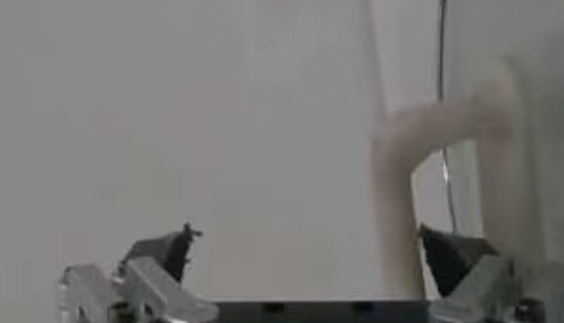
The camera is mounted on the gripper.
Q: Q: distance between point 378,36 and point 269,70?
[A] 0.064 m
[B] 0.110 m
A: B
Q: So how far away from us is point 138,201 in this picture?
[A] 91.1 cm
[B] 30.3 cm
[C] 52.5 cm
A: C
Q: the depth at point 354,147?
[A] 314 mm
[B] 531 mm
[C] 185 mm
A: B
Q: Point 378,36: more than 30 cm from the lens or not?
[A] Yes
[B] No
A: A
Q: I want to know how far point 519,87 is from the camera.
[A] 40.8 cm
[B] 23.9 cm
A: B
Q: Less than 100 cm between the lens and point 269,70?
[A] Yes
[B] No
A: A
